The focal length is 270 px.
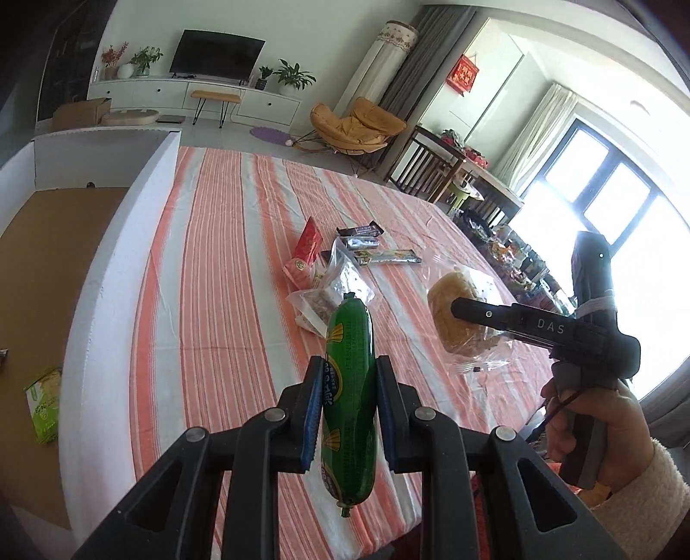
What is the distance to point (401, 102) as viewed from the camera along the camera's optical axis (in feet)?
6.968

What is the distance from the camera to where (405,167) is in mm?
2337

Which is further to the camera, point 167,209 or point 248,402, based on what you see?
point 167,209

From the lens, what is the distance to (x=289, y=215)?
423mm

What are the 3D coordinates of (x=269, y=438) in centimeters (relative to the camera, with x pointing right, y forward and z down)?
(-2.3, 6.8, 4.2)

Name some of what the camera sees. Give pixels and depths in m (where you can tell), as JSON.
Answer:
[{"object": "white-walled cardboard box", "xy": [108, 267]}, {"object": "green sausage stick", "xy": [350, 379], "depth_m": 0.107}, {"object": "striped table", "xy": [207, 302], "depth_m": 0.250}, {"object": "green snack pack", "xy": [43, 401]}]

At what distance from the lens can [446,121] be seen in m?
2.188

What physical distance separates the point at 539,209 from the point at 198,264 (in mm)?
3744

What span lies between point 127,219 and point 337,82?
3047mm

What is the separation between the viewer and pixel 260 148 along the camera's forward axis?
1.840 meters

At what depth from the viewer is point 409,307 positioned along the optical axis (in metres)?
0.404

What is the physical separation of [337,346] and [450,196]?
232.6cm

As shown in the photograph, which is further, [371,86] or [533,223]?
[533,223]

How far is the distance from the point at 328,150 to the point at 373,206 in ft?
6.945

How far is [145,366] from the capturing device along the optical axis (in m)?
0.176

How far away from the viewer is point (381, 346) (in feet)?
1.057

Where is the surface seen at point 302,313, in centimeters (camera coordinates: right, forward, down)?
(-4.9, 27.6, 1.9)

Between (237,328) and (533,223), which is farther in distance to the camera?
(533,223)
